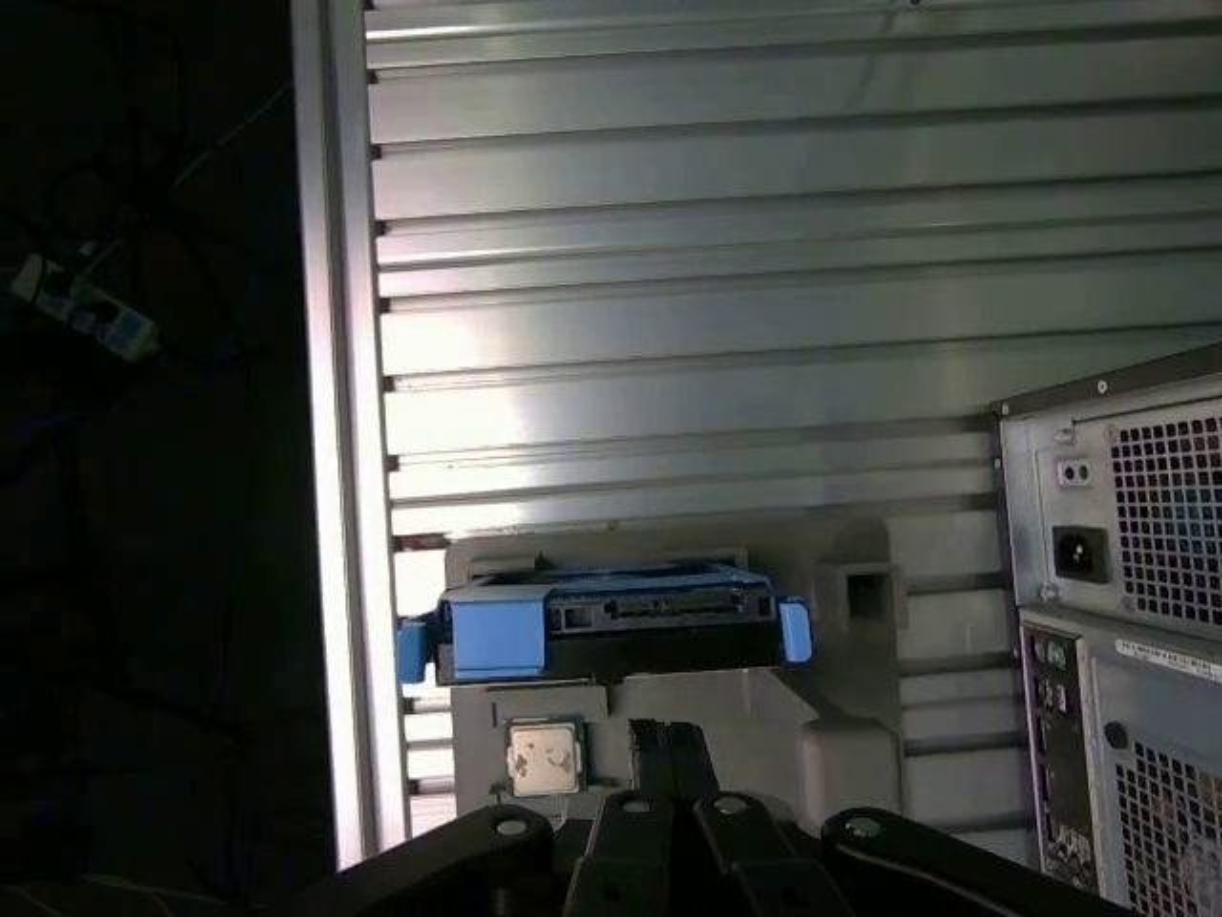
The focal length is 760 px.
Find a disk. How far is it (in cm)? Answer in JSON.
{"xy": [602, 631], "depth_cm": 21.9}
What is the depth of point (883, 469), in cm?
37.9
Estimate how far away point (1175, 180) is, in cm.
38.8
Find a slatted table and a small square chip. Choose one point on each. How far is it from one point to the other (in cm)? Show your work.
Slatted table: pixel (764, 289), depth ≈ 38.2 cm
Small square chip: pixel (547, 757), depth ≈ 34.9 cm
Difference across the image ≈ 24.9 cm
Depth difference = 38.2 − 34.9 = 3.3 cm
Total distance = √(difference across the image² + depth difference²) = √(24.9² + 3.3²) = 25.1 cm
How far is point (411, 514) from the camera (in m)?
0.374
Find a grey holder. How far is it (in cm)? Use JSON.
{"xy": [848, 736], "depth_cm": 22.9}
